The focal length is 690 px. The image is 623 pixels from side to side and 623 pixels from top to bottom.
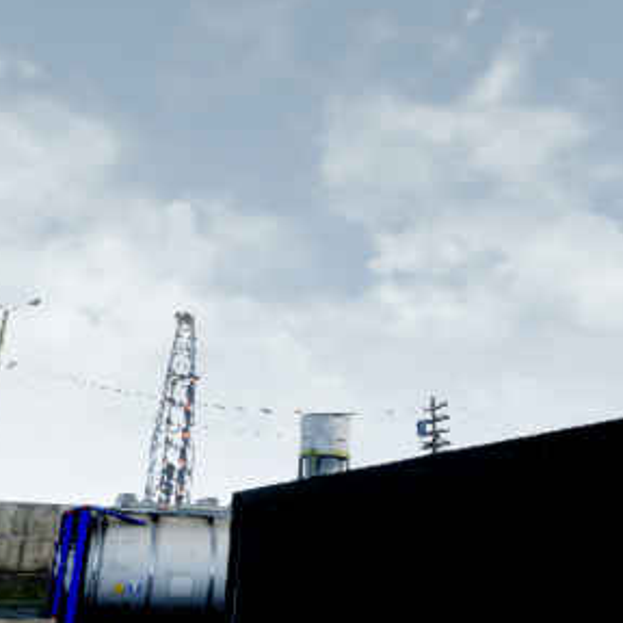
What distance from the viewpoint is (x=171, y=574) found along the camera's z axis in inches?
677

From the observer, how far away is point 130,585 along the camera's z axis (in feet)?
55.1

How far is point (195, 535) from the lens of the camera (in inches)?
702

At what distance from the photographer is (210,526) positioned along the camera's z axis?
18.2 metres

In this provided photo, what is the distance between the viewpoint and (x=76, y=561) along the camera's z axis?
16440mm

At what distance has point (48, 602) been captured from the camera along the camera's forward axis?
75.0ft

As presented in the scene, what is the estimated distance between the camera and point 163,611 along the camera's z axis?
17048 millimetres

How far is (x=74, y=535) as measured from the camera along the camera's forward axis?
729 inches
